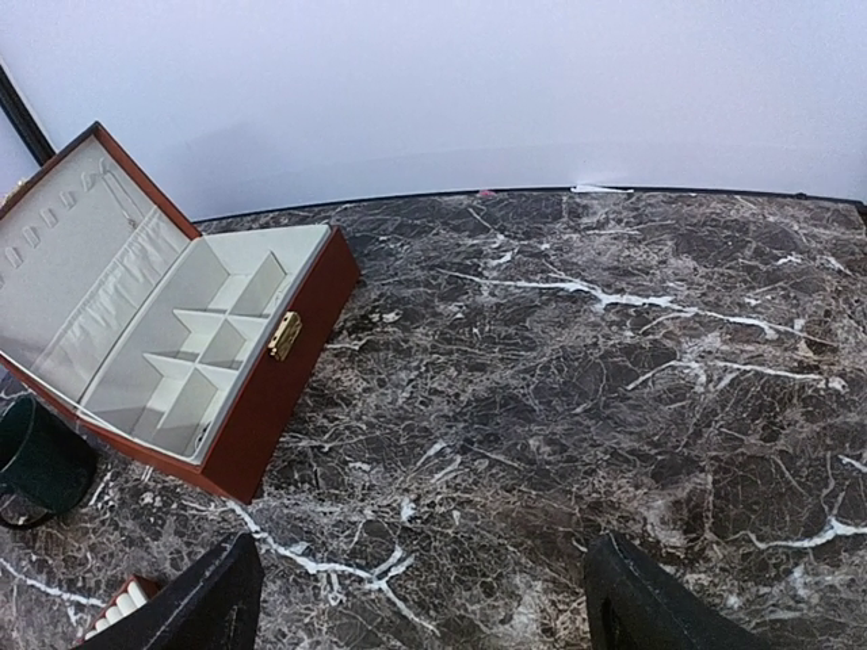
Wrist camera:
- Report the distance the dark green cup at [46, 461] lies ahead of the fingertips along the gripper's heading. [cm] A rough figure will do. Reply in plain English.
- In the gripper's forward direction, the gap from the tips to the dark green cup at [46, 461] measures 16 cm.
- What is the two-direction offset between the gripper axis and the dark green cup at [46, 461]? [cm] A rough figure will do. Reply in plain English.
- The sideways and vertical offset from the gripper's axis to the dark green cup at [46, 461] is 32 cm left and 15 cm down.
